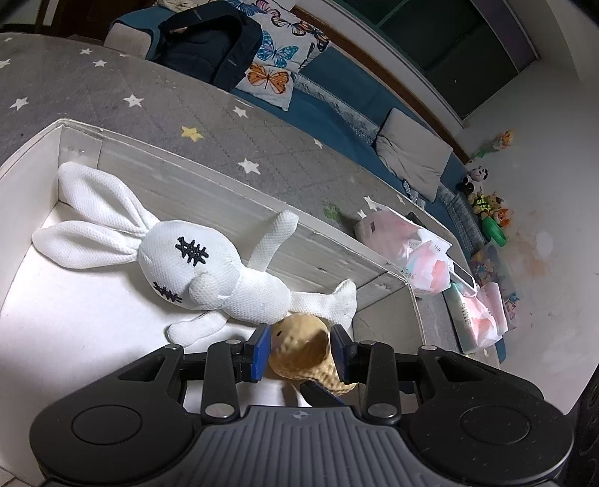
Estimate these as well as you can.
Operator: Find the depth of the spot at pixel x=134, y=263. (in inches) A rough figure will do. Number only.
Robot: 6
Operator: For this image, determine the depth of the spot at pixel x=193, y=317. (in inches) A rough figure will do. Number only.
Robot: 7
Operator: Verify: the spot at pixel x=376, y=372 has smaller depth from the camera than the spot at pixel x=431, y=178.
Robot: yes
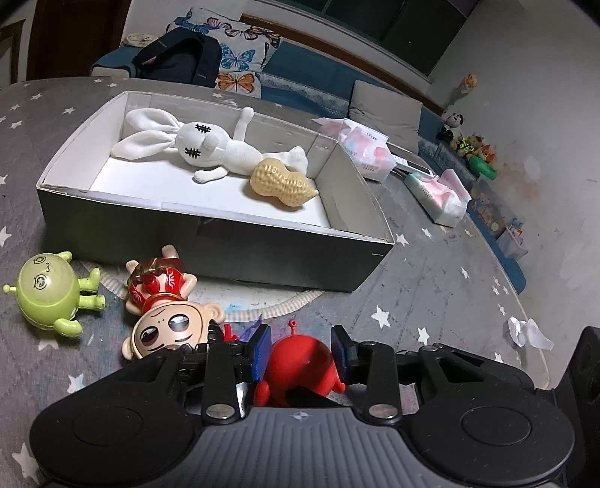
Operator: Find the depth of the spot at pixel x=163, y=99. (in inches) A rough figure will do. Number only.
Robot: 10
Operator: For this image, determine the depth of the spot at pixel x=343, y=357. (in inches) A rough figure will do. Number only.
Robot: 4
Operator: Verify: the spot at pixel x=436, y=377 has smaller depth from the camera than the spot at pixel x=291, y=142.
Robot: yes
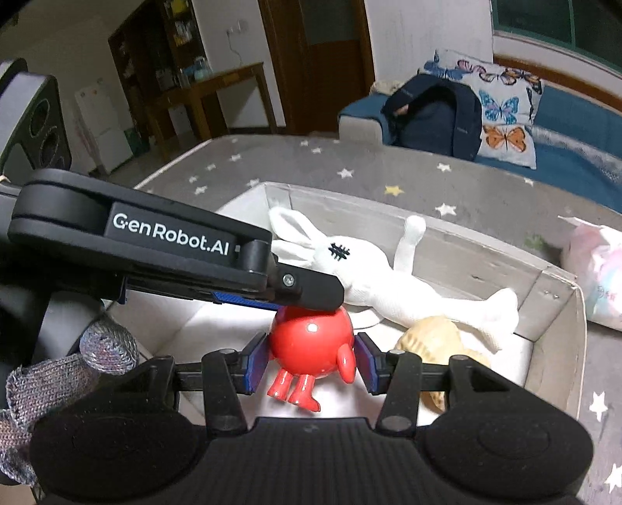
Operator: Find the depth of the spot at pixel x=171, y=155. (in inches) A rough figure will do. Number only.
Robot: 118
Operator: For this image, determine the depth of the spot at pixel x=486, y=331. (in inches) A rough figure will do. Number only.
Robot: 6
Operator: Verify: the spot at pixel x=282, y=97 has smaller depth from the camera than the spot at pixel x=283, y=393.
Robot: no
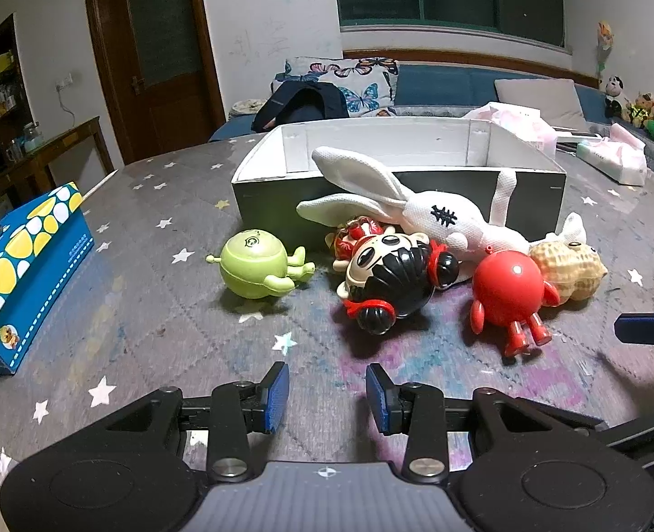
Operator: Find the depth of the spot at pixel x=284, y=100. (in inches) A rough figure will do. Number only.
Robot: 47
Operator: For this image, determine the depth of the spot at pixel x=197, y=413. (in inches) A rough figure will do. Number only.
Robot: 3
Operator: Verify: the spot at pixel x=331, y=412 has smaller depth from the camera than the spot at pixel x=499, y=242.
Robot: yes
